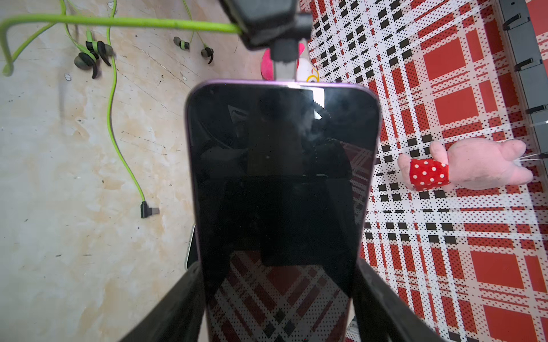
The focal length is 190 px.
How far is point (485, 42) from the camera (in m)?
0.433
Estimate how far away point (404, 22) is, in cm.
53.4
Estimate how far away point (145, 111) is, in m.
0.280
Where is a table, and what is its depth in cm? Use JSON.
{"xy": [59, 251], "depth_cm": 19.9}
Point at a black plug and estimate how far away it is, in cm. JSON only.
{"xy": [284, 53], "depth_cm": 6.4}
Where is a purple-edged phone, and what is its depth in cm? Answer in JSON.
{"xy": [281, 177], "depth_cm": 7.9}
